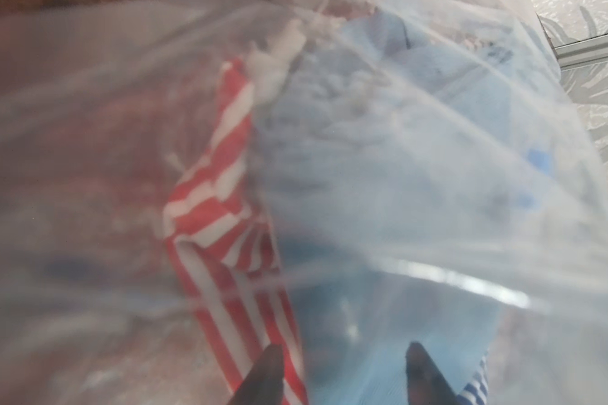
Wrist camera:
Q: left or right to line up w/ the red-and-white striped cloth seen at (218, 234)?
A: left
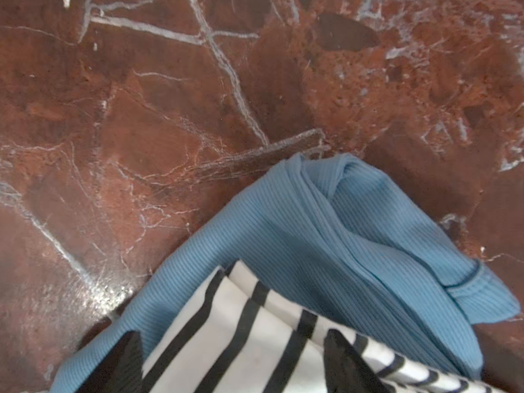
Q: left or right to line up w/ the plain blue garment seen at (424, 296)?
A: right
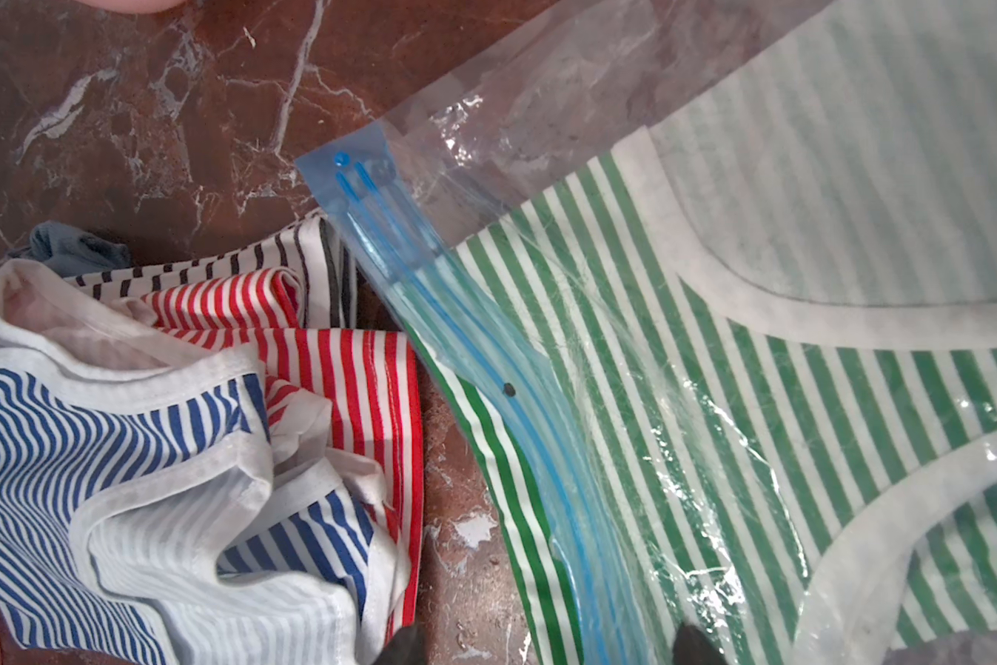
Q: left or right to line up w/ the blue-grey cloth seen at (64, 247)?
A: left
